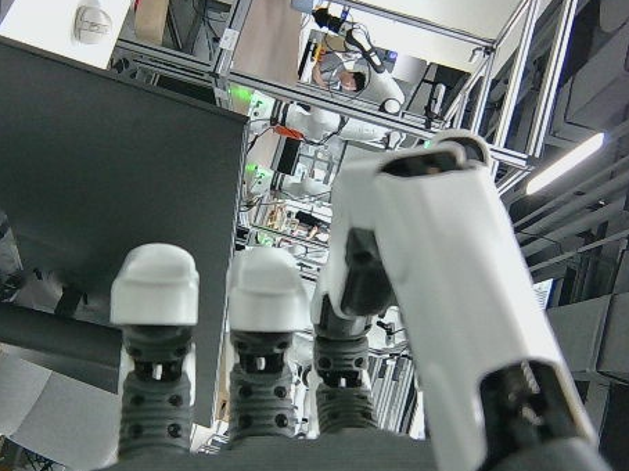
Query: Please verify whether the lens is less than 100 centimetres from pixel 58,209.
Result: Yes
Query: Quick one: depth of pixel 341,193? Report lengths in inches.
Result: The camera is 5.2 inches from pixel 341,193.
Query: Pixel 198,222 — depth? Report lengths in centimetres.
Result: 55.4 centimetres, roughly.
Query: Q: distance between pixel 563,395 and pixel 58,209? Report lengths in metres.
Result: Straight line: 0.566 metres.
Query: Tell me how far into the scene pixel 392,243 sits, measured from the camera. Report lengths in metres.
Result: Approximately 0.111 metres.
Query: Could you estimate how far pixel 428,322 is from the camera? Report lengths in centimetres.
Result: Looks like 10.1 centimetres.
